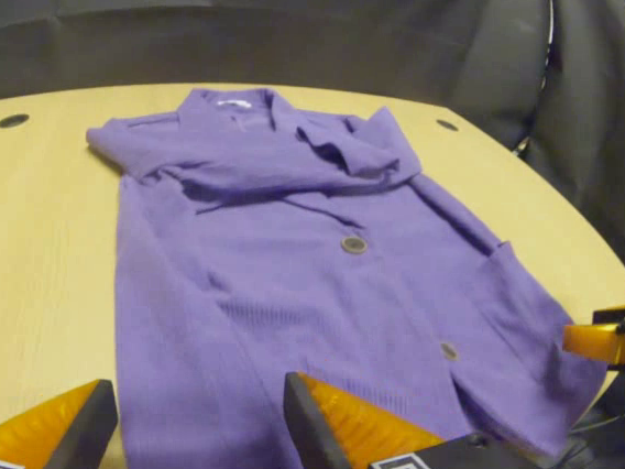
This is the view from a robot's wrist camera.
Distance between the purple cardigan at [289, 295] and the spot at pixel [145, 468] please
177 mm
Estimate the distance from the camera to the spot at pixel [271, 209].
362 mm
In this picture, how far from the camera is the spot at pixel [145, 468]?
145 mm
